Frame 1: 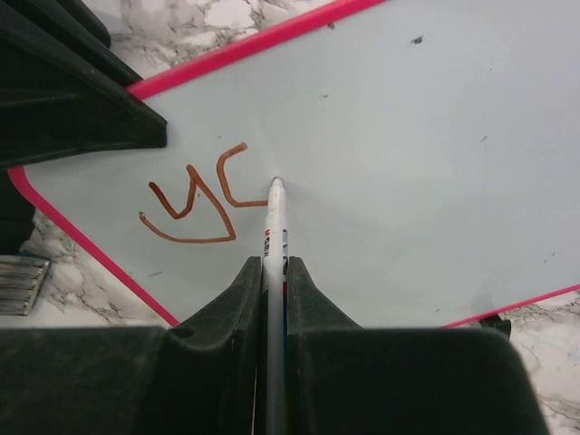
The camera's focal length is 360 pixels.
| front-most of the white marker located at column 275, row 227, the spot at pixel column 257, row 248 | the white marker located at column 275, row 227 |
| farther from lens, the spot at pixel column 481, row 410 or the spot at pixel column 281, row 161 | the spot at pixel column 281, row 161 |
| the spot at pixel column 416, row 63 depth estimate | 15.0 cm |
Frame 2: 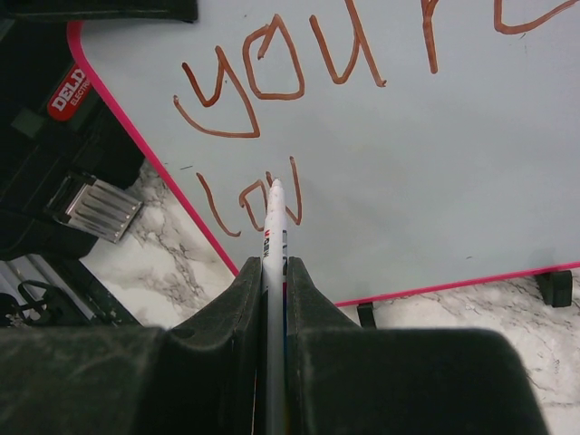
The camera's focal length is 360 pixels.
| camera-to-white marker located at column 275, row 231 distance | 14.8 cm |
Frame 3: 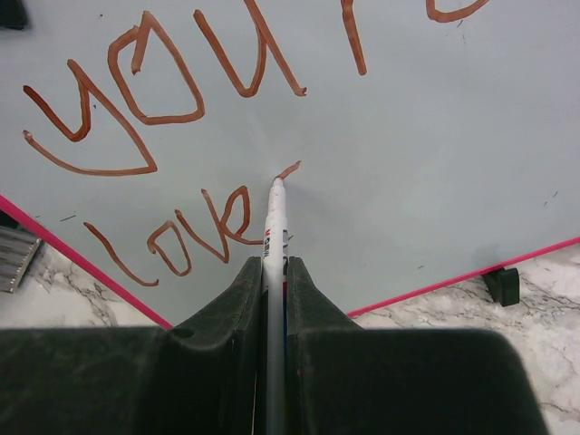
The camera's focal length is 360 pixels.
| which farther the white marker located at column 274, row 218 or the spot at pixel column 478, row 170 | the spot at pixel column 478, row 170 |
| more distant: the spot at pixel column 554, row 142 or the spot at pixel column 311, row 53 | the spot at pixel column 554, row 142 |
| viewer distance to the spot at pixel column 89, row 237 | 18.9 cm |
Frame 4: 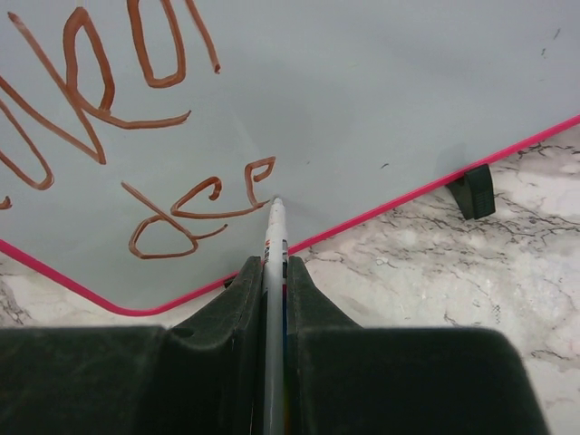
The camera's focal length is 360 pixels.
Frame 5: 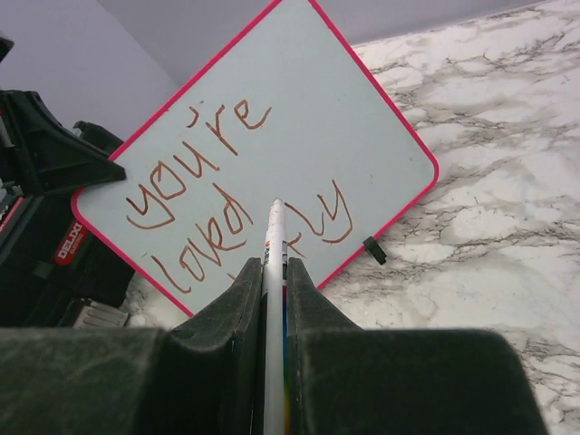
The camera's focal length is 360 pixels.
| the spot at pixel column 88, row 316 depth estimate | 57.5 cm |
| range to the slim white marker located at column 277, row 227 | 16.4 cm |
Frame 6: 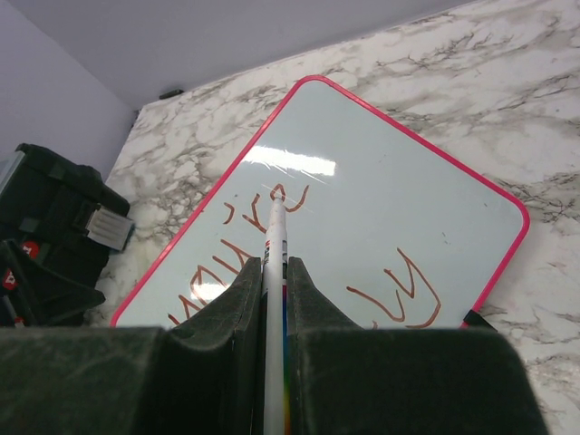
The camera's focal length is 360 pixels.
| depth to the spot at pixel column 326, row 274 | 34.5 cm |
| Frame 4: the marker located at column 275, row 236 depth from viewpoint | 15.4 cm |
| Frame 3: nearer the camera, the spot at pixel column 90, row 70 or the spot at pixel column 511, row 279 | the spot at pixel column 90, row 70 |
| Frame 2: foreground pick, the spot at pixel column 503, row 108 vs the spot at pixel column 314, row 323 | the spot at pixel column 314, row 323 |
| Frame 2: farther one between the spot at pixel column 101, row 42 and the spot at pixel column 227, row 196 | the spot at pixel column 227, row 196 |
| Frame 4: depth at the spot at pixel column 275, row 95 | 15.1 cm |
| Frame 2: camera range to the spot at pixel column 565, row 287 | 26.5 cm |
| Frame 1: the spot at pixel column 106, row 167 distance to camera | 16.3 cm |
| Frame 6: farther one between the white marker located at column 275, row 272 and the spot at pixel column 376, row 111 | the spot at pixel column 376, row 111 |
